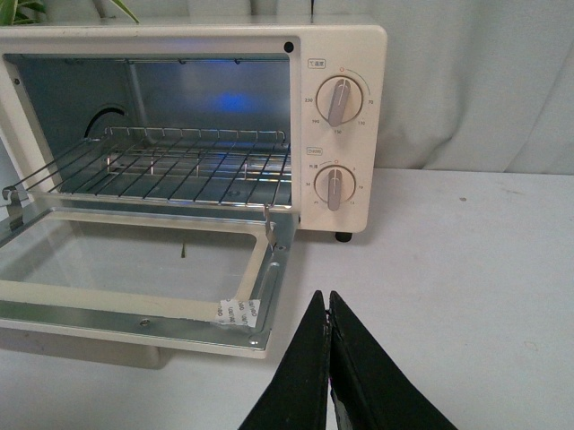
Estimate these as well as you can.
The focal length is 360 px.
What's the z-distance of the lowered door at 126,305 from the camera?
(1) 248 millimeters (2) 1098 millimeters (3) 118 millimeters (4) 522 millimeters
(1) 248 millimeters
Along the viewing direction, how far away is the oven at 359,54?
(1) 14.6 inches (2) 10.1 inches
(2) 10.1 inches
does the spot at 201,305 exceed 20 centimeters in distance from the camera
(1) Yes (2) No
(1) Yes
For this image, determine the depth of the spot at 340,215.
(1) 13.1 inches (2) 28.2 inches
(1) 13.1 inches
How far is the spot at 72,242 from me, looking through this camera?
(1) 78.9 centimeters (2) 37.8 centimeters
(2) 37.8 centimeters
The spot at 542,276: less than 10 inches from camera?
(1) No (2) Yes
(1) No
